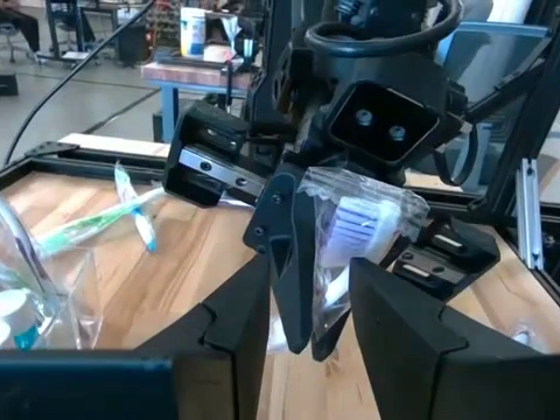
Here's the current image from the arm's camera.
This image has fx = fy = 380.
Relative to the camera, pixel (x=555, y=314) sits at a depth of 415 millimeters.
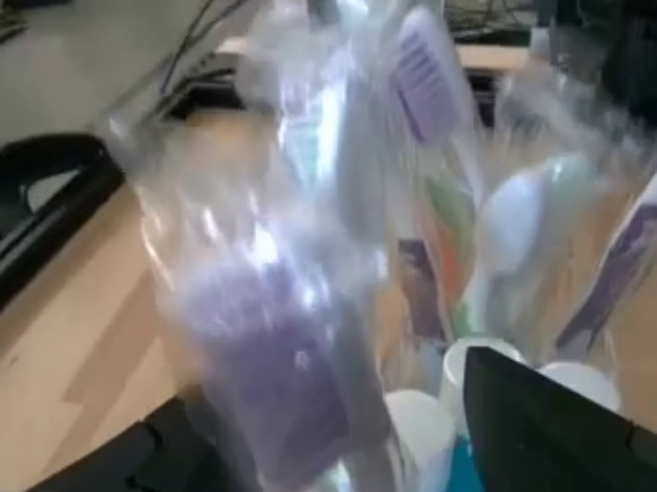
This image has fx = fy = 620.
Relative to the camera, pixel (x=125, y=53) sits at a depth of 3284 millimeters.
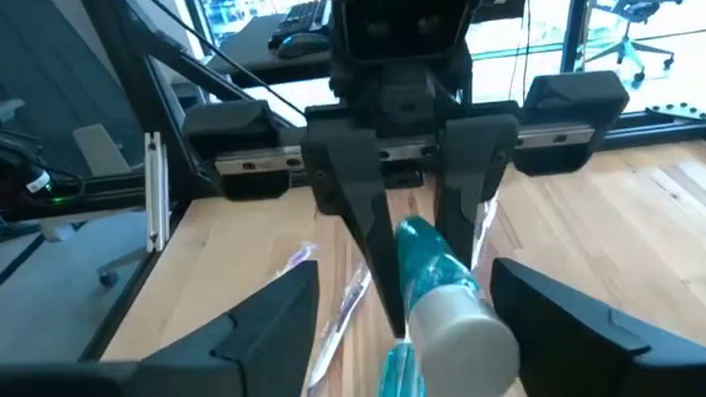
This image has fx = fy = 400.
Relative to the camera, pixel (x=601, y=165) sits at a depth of 497 millimeters.
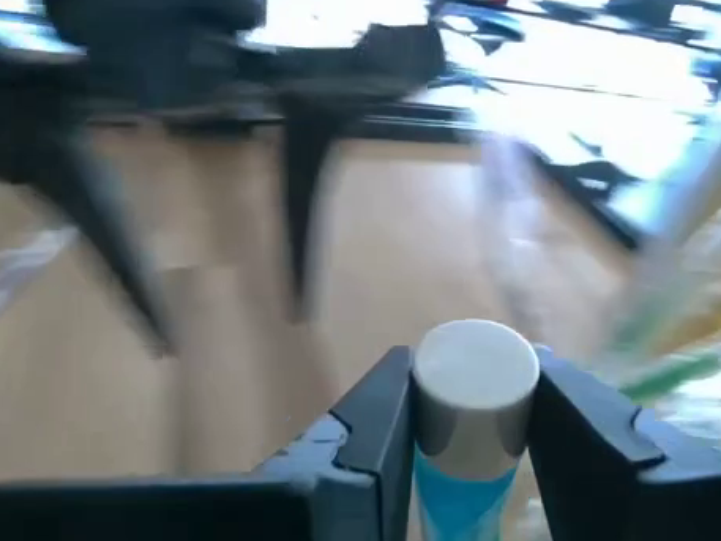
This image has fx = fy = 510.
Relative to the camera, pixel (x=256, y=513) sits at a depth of 35 millimeters.
